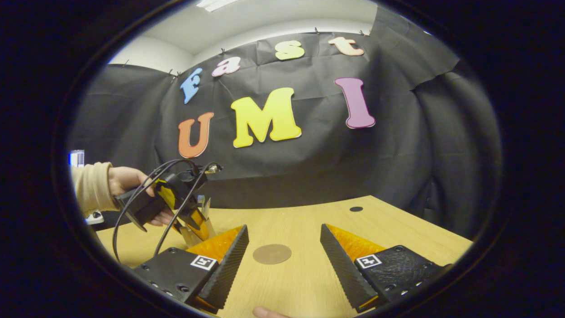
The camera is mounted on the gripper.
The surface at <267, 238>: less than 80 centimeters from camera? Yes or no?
yes
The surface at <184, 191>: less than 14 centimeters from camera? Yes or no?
no
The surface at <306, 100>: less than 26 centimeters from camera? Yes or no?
no
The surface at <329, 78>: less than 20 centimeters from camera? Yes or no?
no
